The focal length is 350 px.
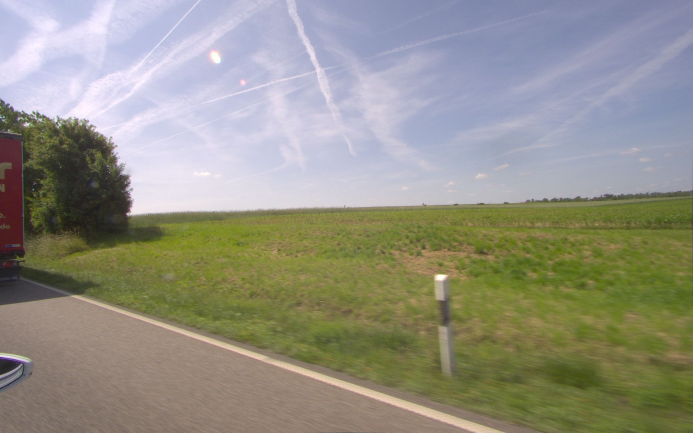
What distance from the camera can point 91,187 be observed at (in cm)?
1917

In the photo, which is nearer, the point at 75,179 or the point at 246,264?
the point at 246,264

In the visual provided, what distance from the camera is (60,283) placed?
31.4ft

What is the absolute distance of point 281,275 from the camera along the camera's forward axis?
9.20m

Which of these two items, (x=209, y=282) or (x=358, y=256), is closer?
(x=209, y=282)

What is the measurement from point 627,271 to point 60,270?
17922 millimetres

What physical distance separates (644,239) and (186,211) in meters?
44.5

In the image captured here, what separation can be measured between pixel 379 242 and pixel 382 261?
3.37 m

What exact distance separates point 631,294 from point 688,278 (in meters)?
3.13

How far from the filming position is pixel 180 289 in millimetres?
8099

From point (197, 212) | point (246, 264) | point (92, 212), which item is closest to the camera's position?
point (246, 264)

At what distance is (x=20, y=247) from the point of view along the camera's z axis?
9235 mm

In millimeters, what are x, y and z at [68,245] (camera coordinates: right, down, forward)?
(-13452, 1033, 17088)

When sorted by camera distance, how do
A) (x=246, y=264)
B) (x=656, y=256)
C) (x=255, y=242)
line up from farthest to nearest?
(x=255, y=242) → (x=656, y=256) → (x=246, y=264)

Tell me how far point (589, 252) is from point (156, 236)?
20100 mm

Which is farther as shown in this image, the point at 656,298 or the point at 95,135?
the point at 95,135

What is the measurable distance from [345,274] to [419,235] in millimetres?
7084

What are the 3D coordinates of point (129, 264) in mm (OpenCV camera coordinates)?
(-7476, 1361, 12194)

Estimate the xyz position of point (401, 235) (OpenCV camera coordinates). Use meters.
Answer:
(2.54, 0.53, 16.38)

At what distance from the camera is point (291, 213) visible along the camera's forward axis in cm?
4906

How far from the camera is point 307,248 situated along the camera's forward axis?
15597 mm

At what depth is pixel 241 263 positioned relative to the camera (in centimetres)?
1149

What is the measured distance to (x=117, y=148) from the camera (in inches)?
843
